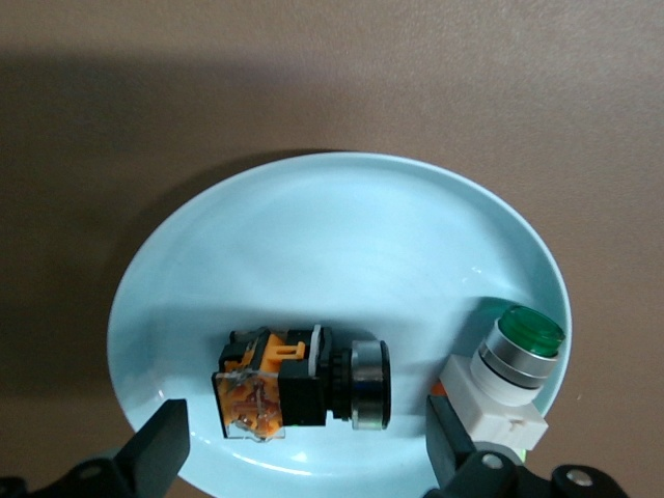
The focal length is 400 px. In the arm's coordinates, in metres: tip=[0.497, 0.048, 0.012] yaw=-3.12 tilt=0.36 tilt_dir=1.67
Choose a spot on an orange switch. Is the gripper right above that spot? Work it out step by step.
Orange switch: pixel (301, 384)
Spot straight below the gripper: (310, 405)
Error right in the image ~ -0.003 m
Error up in the image ~ 0.020 m
Image right, in the arm's axes = (cos(yaw), sin(yaw)) = (cos(-3.12), sin(-3.12)) = (-1.000, -0.022)
Image up, in the arm's axes = (-sin(yaw), cos(yaw)) = (0.022, -1.000)
Move = error right * image right + error up * image up = -0.003 * (-1.000, -0.022) + 0.020 * (0.022, -1.000) = (0.003, -0.020) m
New position = tip + move = (0.497, 0.048) + (0.003, -0.020) = (0.500, 0.028) m
Length of the move = sqrt(0.003**2 + (-0.020)**2) = 0.02022 m
Lined up (within 0.02 m)? 0.02022 >= 0.02, so no
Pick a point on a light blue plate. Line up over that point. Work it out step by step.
Light blue plate: pixel (342, 240)
Spot straight below the gripper: (310, 405)
Error right in the image ~ 0.014 m
Error up in the image ~ 0.064 m
Image right, in the arm's axes = (cos(yaw), sin(yaw)) = (cos(-3.12), sin(-3.12)) = (-1.000, -0.022)
Image up, in the arm's axes = (-sin(yaw), cos(yaw)) = (0.022, -1.000)
Move = error right * image right + error up * image up = 0.014 * (-1.000, -0.022) + 0.064 * (0.022, -1.000) = (-0.013, -0.064) m
New position = tip + move = (0.497, 0.048) + (-0.013, -0.064) = (0.484, -0.016) m
Length of the move = sqrt((-0.013)**2 + (-0.064)**2) = 0.065 m
Lined up before moving (within 0.02 m)? 0.065 >= 0.02, so no
